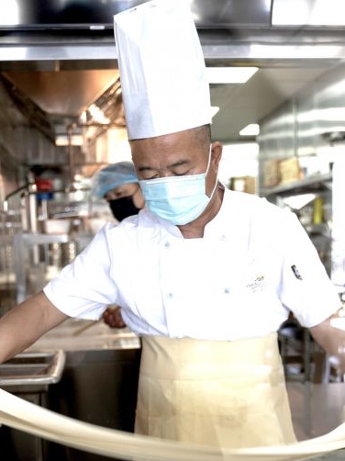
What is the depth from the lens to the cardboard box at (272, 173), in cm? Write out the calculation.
Edges: (270, 159), (272, 187)
Actual size parallel to the image plane ~ 13.9 cm
Apparent size = sqrt((272 - 270)**2 + (187 - 159)**2) = 28 px
Focal length ~ 540 px
Distance = focal length * actual size / apparent size = 540 * 13.9 / 28 = 268.1 cm
